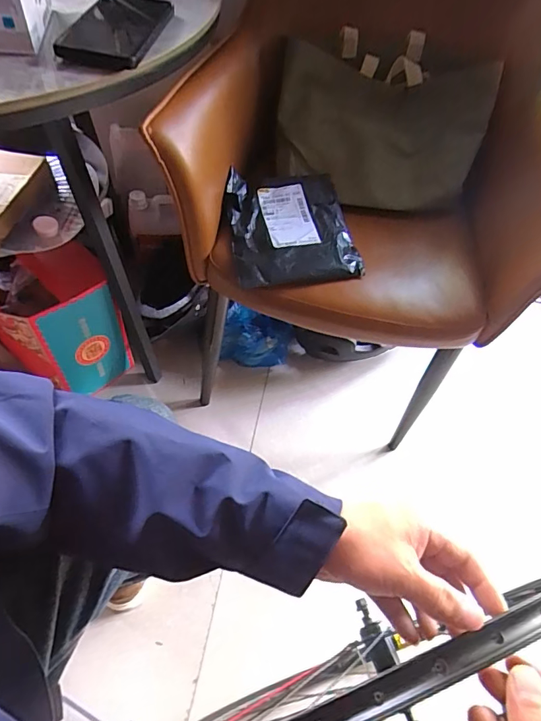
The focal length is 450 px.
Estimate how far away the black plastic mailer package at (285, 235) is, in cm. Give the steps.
Endpoints: (231, 254), (360, 254)
Actual size ≈ 19.6 cm
Size in the image = 360 - 231 = 129 px
Depth = focal length × actual size / size in the image = 450 × 19.6 / 129 = 68.4 cm
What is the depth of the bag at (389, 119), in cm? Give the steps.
Endpoints: (277, 109), (493, 109)
Actual size ≈ 36.3 cm
Size in the image = 493 - 277 = 216 px
Depth = focal length × actual size / size in the image = 450 × 36.3 / 216 = 75.6 cm
